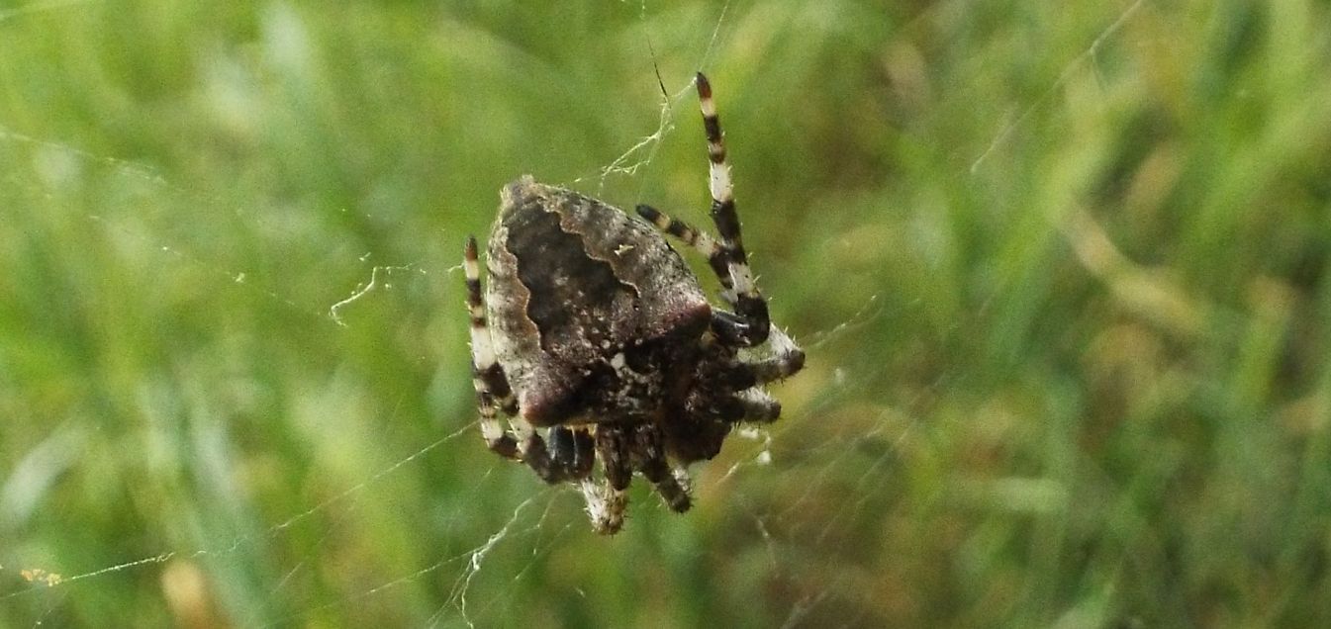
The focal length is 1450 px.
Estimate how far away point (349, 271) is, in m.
0.101
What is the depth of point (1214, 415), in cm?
11.2
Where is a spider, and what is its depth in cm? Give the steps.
Position in the image: (619, 336)
Edge pixels: (619, 528), (699, 73)
Size in the image = √((699 − 619)² + (528 − 73)²) = 462 px
Real size ≈ 2.5 cm
Distance from the camera = focal length × real size / size in the image = 1450 × 2.5 / 462 = 7.8 cm
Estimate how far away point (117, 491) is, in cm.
9.3
